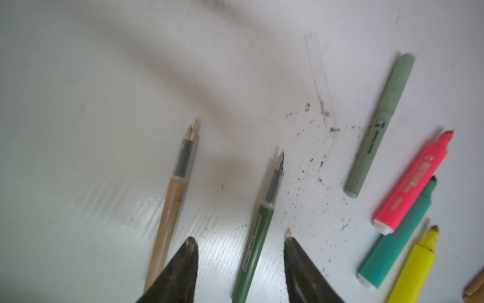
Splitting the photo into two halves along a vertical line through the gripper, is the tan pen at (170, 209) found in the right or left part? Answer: Left.
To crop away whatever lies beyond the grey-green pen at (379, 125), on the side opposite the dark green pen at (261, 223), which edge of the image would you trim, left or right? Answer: Right.
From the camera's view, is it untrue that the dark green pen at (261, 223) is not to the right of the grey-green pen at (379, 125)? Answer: No.
